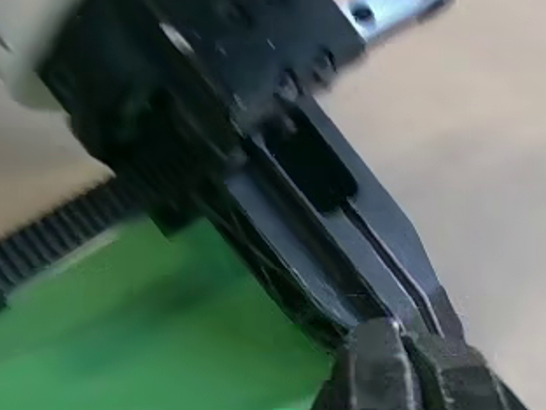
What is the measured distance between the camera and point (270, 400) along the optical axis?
160 millimetres

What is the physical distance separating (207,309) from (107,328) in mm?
25

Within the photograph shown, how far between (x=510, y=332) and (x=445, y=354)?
0.311ft

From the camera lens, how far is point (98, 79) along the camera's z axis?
0.143m

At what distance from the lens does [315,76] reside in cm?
14.8

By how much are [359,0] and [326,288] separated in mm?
68

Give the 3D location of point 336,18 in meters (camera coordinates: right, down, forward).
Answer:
(0.015, -0.041, 0.154)

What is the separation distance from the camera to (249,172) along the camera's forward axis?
5.92 inches

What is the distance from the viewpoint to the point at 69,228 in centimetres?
15.0

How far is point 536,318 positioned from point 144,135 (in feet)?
0.341

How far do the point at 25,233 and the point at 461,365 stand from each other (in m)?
0.101

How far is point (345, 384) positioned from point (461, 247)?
115 millimetres

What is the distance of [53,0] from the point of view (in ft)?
0.461

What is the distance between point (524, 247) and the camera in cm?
18.1

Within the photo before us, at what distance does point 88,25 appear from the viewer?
0.462ft

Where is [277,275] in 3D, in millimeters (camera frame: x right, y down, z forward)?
(1, 16, 151)

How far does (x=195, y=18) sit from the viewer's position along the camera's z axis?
0.454ft

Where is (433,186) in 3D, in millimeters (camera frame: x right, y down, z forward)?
(47, -5, 199)
